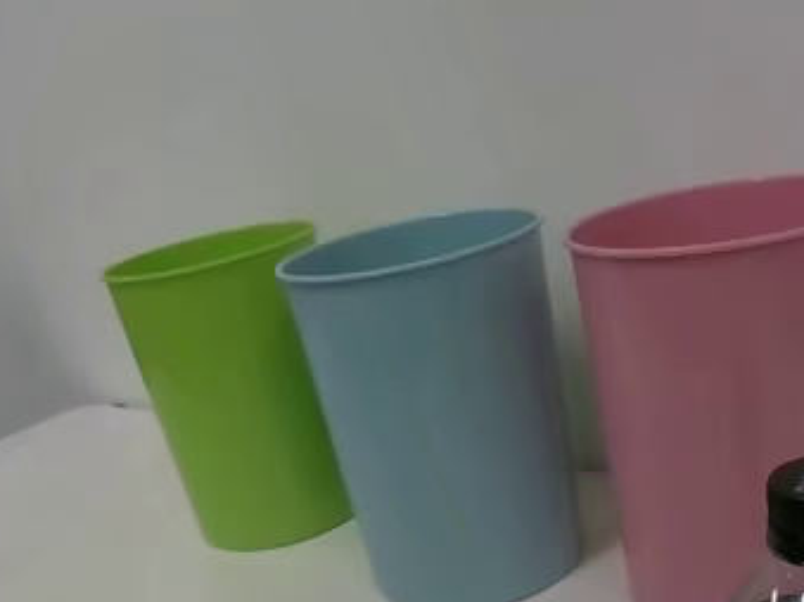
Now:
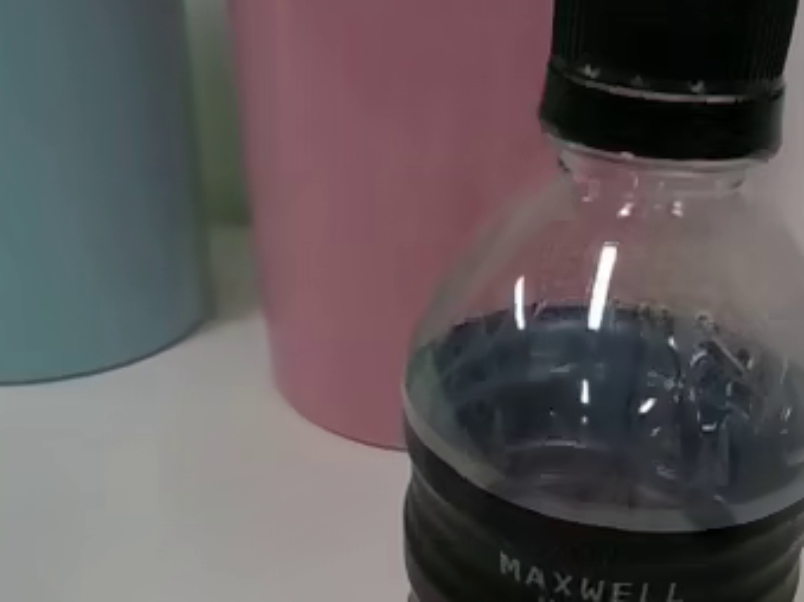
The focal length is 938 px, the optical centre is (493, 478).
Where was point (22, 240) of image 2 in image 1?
[472, 525]
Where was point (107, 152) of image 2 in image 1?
[519, 465]
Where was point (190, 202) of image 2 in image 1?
[566, 481]
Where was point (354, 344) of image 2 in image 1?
[686, 582]
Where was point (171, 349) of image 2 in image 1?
[559, 581]
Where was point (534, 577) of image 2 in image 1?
out of view
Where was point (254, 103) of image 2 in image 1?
[614, 440]
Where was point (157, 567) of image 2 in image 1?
out of view
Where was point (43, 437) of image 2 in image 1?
out of view
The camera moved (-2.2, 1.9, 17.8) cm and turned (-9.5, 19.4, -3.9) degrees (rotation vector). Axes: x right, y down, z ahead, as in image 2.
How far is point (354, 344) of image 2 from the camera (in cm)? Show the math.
Match in image 1: (686, 582)
Lens distortion: small
With the camera's turn undone = (686, 582) rotated by (9.5, -19.4, 3.9) degrees = (362, 426)
Shift in y = 426 − 344 = 82 px
Pixels from centre = 426 − 478 = -52 px
Depth = (focal length × move down − pixels from centre × move ahead) ÷ shift = (938 × 1.9 − (-52) × 17.8) ÷ 82 = (1782.2 − (-925.6)) ÷ 82 = 2707.8 ÷ 82 = 33.0 cm
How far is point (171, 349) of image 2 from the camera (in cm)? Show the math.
Match in image 1: (559, 581)
Lens distortion: small
With the camera's turn undone = (559, 581) rotated by (9.5, -19.4, 3.9) degrees = (233, 418)
Shift in y = 418 − 349 = 69 px
Pixels from centre = 418 − 478 = -60 px
Depth = (focal length × move down − pixels from centre × move ahead) ÷ shift = (938 × 1.9 − (-60) × 17.8) ÷ 69 = (1782.2 − (-1068)) ÷ 69 = 2850.2 ÷ 69 = 41.3 cm
